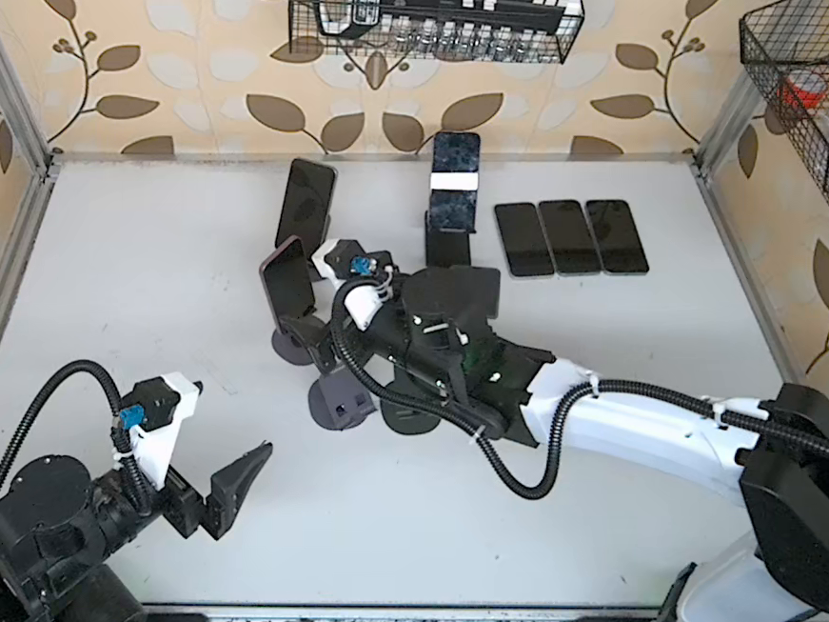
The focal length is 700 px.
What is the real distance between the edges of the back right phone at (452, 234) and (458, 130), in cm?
15.4
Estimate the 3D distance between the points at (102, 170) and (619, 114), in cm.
89.8
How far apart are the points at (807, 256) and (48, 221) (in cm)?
117.2
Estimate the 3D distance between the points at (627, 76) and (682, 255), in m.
0.298
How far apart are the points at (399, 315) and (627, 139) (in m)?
0.745
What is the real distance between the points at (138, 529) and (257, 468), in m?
0.115
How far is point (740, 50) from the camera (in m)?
0.903
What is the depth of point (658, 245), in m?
1.113
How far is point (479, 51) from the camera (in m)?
0.907
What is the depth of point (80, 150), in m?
1.270
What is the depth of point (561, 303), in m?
1.054
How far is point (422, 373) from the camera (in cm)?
66.8
